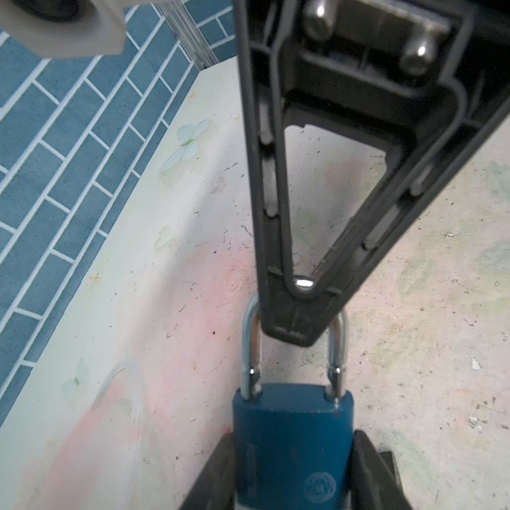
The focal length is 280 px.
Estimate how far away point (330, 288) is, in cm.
7.4
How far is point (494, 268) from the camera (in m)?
0.194
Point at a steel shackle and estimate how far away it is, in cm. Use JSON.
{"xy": [338, 388], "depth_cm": 8.9}
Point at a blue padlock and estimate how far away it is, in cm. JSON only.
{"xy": [292, 431], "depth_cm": 8.4}
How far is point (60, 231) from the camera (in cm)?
45.0
